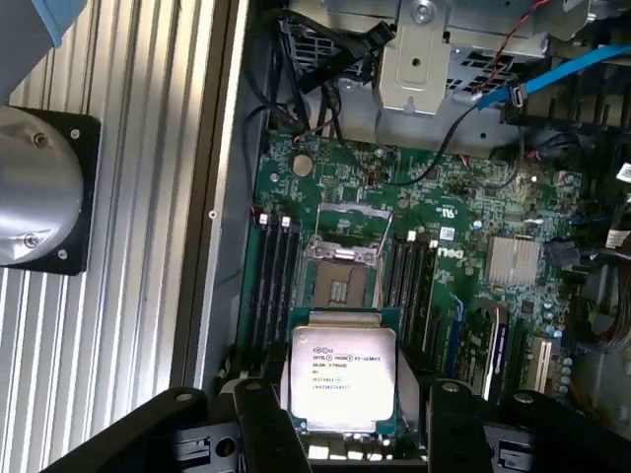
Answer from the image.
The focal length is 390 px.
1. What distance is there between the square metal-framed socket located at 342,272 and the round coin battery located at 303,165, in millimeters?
107 millimeters.
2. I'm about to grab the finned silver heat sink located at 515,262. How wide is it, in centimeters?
4.8 centimeters.
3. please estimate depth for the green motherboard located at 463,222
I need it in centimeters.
36.8 centimeters.
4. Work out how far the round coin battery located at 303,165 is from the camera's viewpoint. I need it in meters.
0.363 meters.
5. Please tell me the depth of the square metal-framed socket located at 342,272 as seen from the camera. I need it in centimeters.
36.6 centimeters.
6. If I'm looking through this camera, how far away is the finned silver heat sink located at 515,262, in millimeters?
358 millimeters.
